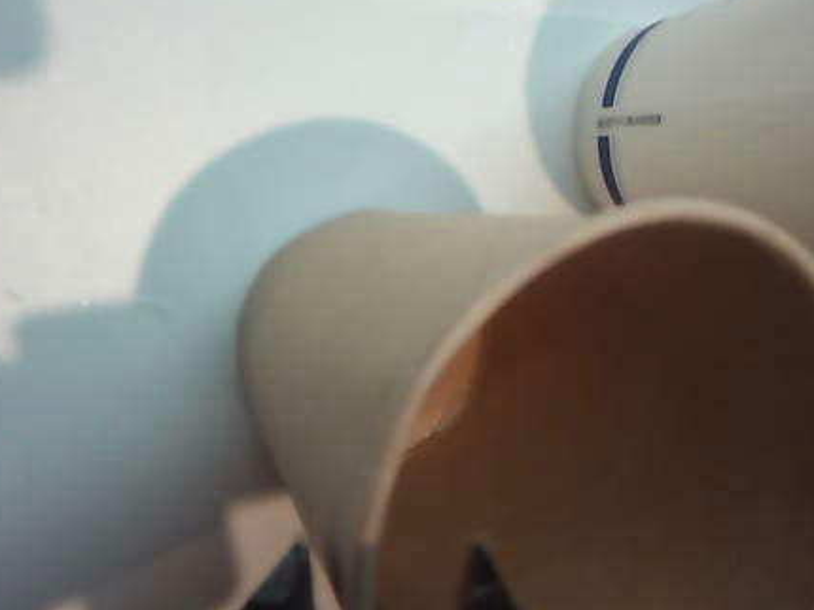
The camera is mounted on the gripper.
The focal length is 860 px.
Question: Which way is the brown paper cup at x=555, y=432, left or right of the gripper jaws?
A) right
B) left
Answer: A) right

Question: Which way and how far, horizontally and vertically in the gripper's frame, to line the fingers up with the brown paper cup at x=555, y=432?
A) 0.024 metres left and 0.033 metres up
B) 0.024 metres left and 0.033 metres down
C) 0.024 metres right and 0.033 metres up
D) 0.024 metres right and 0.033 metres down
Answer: D) 0.024 metres right and 0.033 metres down

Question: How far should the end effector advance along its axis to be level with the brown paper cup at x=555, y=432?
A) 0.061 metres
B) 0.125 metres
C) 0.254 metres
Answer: A) 0.061 metres

